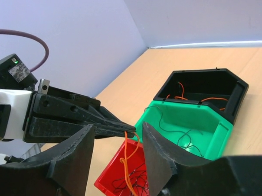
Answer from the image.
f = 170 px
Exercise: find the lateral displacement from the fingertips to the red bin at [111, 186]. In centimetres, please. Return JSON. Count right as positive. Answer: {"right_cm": -2.2}
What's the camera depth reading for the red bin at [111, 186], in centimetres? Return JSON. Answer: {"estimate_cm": 34.9}
